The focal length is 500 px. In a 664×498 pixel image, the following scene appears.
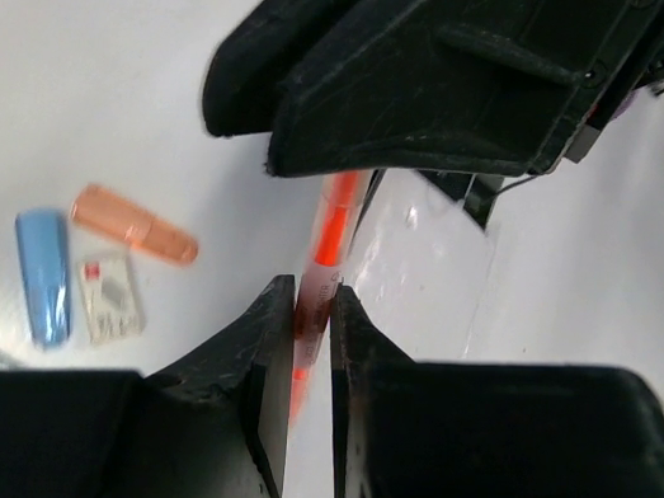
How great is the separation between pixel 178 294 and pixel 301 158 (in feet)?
0.964

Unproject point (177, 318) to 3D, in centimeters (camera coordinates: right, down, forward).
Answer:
(-10.9, 4.8, 35.1)

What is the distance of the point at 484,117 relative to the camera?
0.382 feet

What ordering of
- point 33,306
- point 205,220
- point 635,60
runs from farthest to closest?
point 205,220 > point 33,306 > point 635,60

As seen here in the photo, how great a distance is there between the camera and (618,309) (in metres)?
0.579

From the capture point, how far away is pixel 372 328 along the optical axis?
10.3 cm

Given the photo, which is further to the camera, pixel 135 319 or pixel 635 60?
pixel 135 319

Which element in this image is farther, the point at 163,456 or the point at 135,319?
the point at 135,319

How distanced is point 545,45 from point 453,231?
1.231ft

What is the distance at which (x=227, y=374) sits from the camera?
7.8 cm

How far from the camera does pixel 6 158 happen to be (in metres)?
0.317

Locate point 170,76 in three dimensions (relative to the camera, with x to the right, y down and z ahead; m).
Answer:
(-0.123, -0.131, 0.375)

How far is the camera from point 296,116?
3.00 inches

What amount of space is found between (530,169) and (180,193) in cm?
29.0

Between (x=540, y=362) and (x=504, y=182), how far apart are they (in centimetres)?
18.9

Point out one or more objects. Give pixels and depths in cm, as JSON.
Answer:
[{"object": "white eraser", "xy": [111, 297], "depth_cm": 32.0}, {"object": "salmon eraser", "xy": [132, 225], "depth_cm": 33.7}, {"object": "blue eraser", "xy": [45, 276], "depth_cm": 30.7}]

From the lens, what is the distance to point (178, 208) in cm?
36.3

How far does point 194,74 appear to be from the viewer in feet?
1.257
